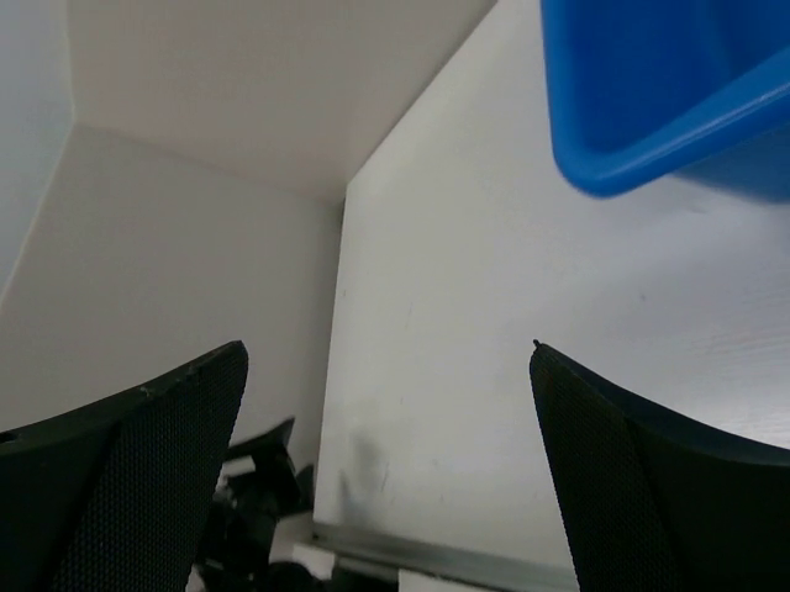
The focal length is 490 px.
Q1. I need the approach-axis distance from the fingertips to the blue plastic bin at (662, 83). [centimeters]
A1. Around 21.9 cm.

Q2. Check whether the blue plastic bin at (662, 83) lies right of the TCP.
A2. Yes.

